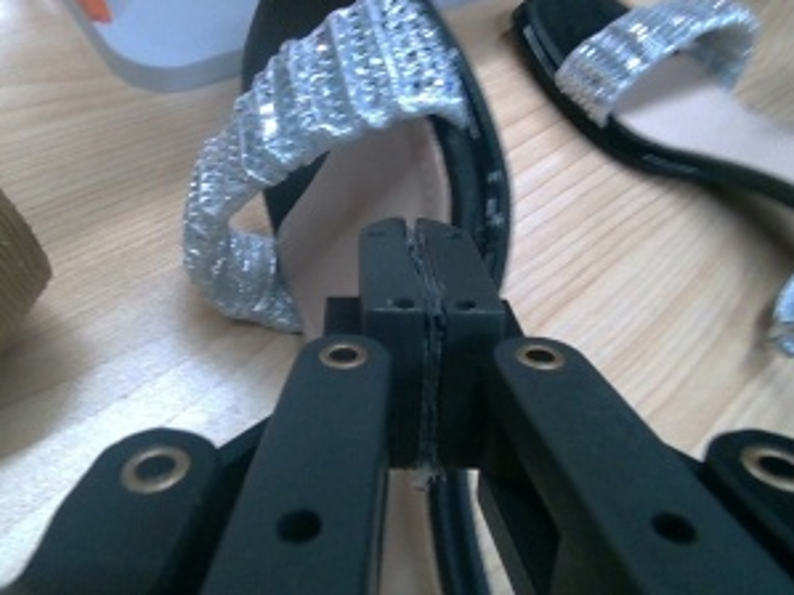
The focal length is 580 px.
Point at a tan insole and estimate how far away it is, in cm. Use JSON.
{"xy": [381, 179], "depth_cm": 14.2}
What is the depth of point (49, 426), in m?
0.155
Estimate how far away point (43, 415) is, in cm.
15.6
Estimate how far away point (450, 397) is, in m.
0.088
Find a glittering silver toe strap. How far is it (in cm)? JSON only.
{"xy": [697, 25], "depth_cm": 24.8}
